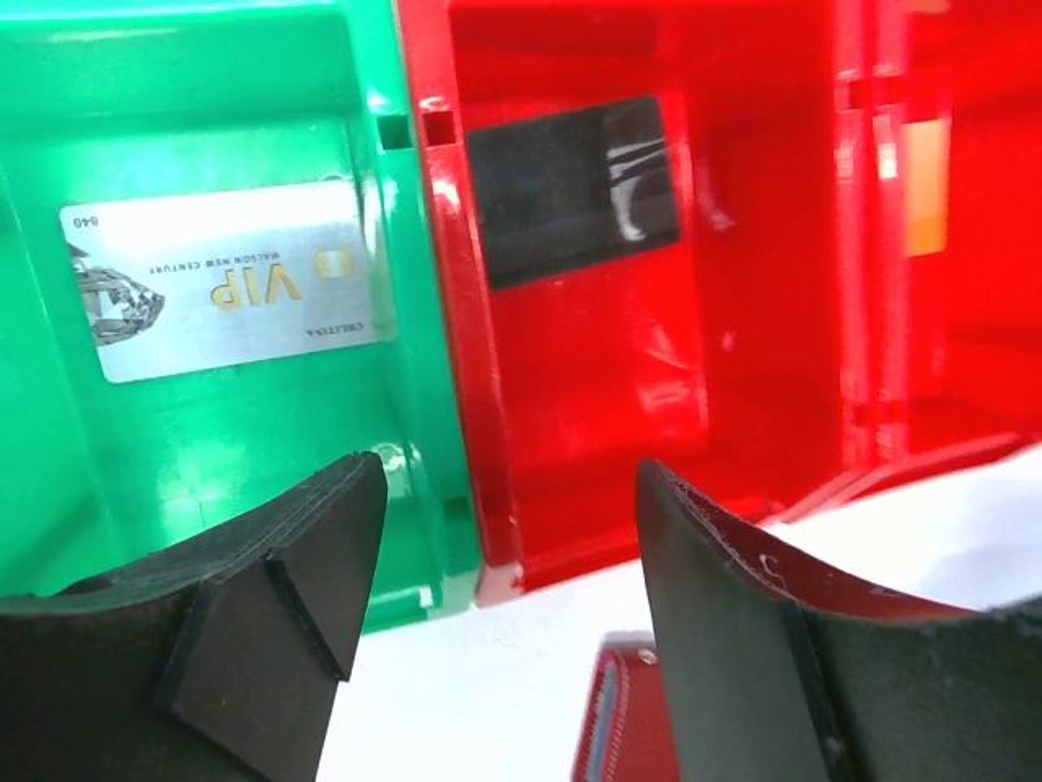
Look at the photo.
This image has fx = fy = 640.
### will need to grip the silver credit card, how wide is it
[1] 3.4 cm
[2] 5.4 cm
[2]

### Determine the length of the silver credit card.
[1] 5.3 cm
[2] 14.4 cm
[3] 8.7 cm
[3]

